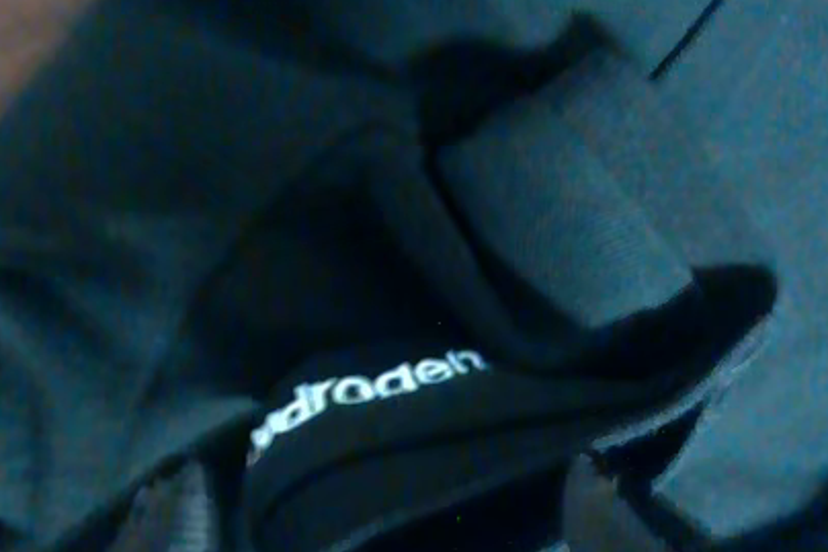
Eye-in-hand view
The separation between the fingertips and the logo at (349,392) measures 0.7in.
